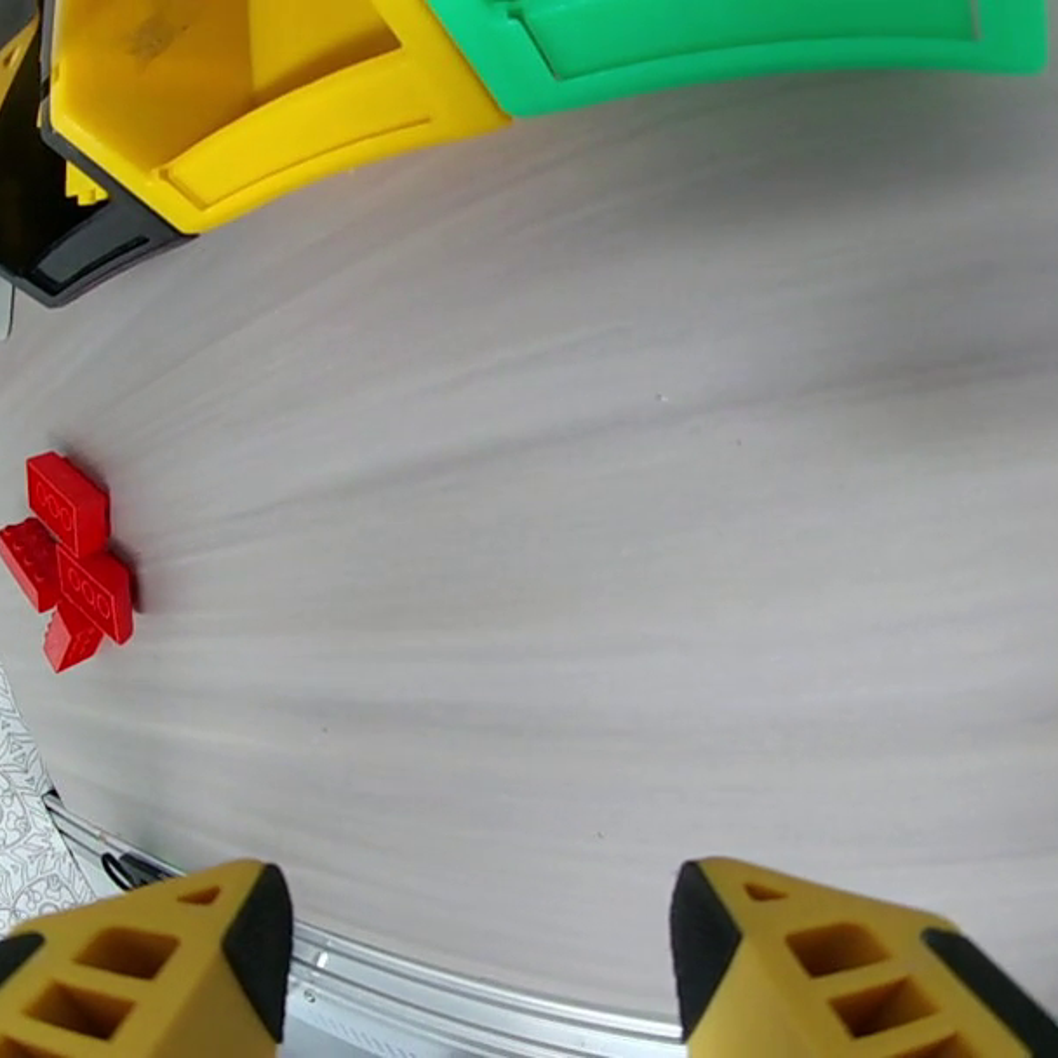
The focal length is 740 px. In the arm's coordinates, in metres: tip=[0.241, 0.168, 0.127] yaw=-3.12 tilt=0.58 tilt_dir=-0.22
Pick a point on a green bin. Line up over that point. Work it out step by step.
Green bin: at (549, 56)
Where the gripper would land: (745, 597)
Gap right in the picture ≈ -0.035 m
Gap up in the picture ≈ 0.126 m
Picture right, in the arm's axes = (cos(yaw), sin(yaw)) = (cos(-3.12), sin(-3.12)) = (-1.000, -0.022)
Picture up, in the arm's axes = (-sin(yaw), cos(yaw)) = (0.022, -1.000)
Move = gap right * picture right + gap up * picture up = -0.035 * (-1.000, -0.022) + 0.126 * (0.022, -1.000) = (0.038, -0.125) m
Goal = tip + move = (0.241, 0.168) + (0.038, -0.125) = (0.279, 0.043) m
Distance to move = sqrt(0.038^2 + (-0.125)^2) = 0.131 m
Already lined up (within 0.02 m)? 0.131 >= 0.02, so no
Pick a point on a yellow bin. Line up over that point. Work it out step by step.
Yellow bin: at (220, 105)
Where the gripper would land: (745, 597)
Gap right in the picture ≈ -0.166 m
Gap up in the picture ≈ 0.145 m
Picture right, in the arm's axes = (cos(yaw), sin(yaw)) = (cos(-3.12), sin(-3.12)) = (-1.000, -0.022)
Picture up, in the arm's axes = (-sin(yaw), cos(yaw)) = (0.022, -1.000)
Move = gap right * picture right + gap up * picture up = -0.166 * (-1.000, -0.022) + 0.145 * (0.022, -1.000) = (0.169, -0.141) m
Goal = tip + move = (0.241, 0.168) + (0.169, -0.141) = (0.410, 0.027) m
Distance to move = sqrt(0.169^2 + (-0.141)^2) = 0.220 m
Already lined up (within 0.02 m)? 0.220 >= 0.02, so no
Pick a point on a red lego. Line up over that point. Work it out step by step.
Red lego: at (70, 502)
Where the gripper would land: (745, 597)
Gap right in the picture ≈ -0.310 m
Gap up in the picture ≈ -0.012 m, after correcting for the viewing angle (in raw pixels, the point is above the landing spot)
Picture right, in the arm's axes = (cos(yaw), sin(yaw)) = (cos(-3.12), sin(-3.12)) = (-1.000, -0.022)
Picture up, in the arm's axes = (-sin(yaw), cos(yaw)) = (0.022, -1.000)
Move = gap right * picture right + gap up * picture up = -0.310 * (-1.000, -0.022) + (-0.012) * (0.022, -1.000) = (0.310, 0.019) m
Goal = tip + move = (0.241, 0.168) + (0.310, 0.019) = (0.551, 0.187) m
Distance to move = sqrt(0.310^2 + 0.019^2) = 0.311 m
Already lined up (within 0.02 m)? 0.311 >= 0.02, so no
